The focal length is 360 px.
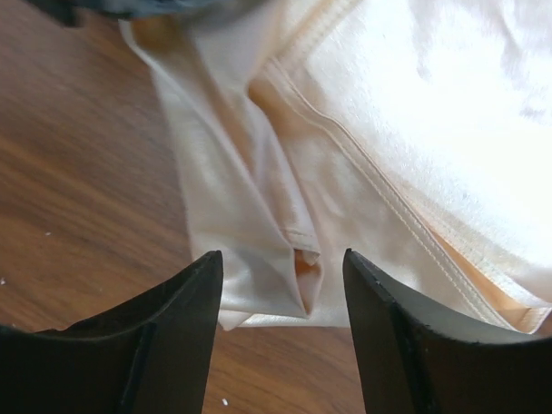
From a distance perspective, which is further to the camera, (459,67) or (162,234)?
(162,234)

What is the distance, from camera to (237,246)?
0.178 meters

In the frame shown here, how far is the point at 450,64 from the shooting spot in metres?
0.154

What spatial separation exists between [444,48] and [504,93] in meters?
0.034

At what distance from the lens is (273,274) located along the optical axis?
0.180m

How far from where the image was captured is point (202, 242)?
18.2cm

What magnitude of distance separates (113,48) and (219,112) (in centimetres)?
5.7

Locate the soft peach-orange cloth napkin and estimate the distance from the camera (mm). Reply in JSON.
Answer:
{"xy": [423, 110], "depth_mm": 161}

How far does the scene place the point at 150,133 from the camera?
0.175m

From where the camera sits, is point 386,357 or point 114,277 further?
point 114,277

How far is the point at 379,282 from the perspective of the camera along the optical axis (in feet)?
0.343

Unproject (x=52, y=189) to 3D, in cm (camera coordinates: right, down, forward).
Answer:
(-11.7, -0.9, 18.8)

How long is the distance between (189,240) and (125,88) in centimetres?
8.0

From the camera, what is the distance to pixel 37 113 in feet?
0.576

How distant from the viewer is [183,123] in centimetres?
16.4

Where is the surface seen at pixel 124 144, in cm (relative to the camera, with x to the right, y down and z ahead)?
(-7.4, -3.0, 17.7)

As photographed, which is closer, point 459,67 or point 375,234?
point 459,67

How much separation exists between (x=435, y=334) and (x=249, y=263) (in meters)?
0.125
